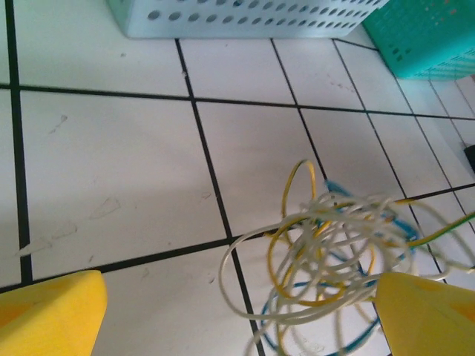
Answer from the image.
Q1. From which side should air be blown at the light blue basket at (x=142, y=18) to move it away from the photo's middle, left or right?
A) left B) right
A1. B

Q2. For the longest reach from an image edge to the light blue basket at (x=142, y=18), should the arm enter from the right or left edge?
A) right B) left
A2. A

